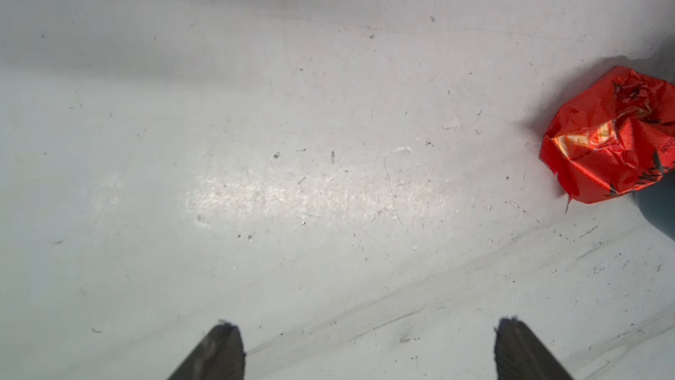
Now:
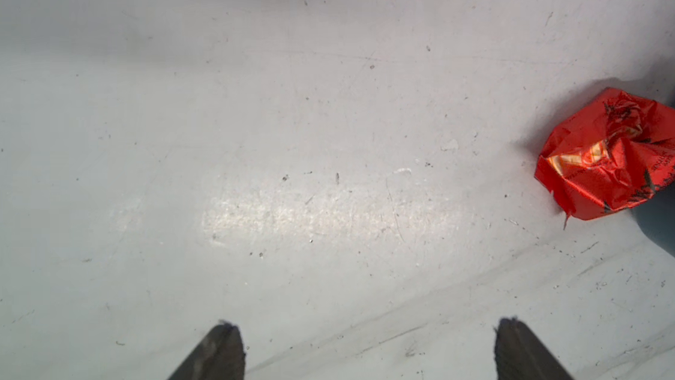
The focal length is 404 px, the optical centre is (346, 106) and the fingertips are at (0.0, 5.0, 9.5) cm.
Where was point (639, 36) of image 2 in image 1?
[650, 13]
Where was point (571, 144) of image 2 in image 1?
[578, 124]
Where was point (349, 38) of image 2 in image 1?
[348, 4]
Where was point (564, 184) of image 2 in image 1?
[570, 166]
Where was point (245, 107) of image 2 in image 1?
[234, 77]
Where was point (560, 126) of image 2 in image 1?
[567, 106]
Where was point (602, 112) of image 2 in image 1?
[610, 91]
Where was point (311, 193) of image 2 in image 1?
[305, 172]
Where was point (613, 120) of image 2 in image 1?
[621, 100]
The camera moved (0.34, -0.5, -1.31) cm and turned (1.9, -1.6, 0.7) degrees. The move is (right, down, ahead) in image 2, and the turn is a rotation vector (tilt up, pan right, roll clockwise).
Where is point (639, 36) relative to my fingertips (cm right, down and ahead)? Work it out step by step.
Match in image 1: (650, 13)
Lens distortion: small
With the camera's turn undone = (650, 13) rotated by (-1.9, 1.6, -0.7) degrees = (665, 21)
Parallax in x = 665 − 639 = 26 px
Pixels from centre = 665 − 346 = 319 px
Depth = (focal length × move right − pixels from centre × move ahead) ÷ parallax = (404 × 0.34 − 319 × (-1.31)) ÷ 26 = (137.36 − (-417.89)) ÷ 26 = 555.25 ÷ 26 = 21.4 cm
Right of the camera ≈ 15.6 cm
Down from the camera ≈ -3.4 cm
Offset = (right, down, depth) − fingertips = (15.6, -3.4, 21.4) − (0.0, 5.0, 9.5) = (15.6, -8.4, 11.9) cm
If I closed now, would that point be between the fingertips? no
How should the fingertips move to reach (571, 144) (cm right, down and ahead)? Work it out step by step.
Match in image 1: (578, 124)
Lens distortion: small
With the camera's turn undone = (578, 124) rotated by (-1.9, 1.6, -0.7) degrees = (594, 135)
Parallax in x = 594 − 571 = 23 px
Pixels from centre = 594 − 346 = 248 px
Depth = (focal length × move right − pixels from centre × move ahead) ÷ parallax = (404 × 0.34 − 248 × (-1.31)) ÷ 23 = (137.36 − (-324.88)) ÷ 23 = 462.24 ÷ 23 = 20.1 cm
Right of the camera = (x − centre x) × depth ÷ focal length = (571 − 346) × 20.1 ÷ 404 = 11.2 cm
Down from the camera = (y − centre y) × depth ÷ focal length = (144 − 106) × 20.1 ÷ 404 = 1.9 cm
Offset = (right, down, depth) − fingertips = (11.2, 1.9, 20.1) − (0.0, 5.0, 9.5) = (11.2, -3.1, 10.6) cm
If I closed now, would that point be between the fingertips? no
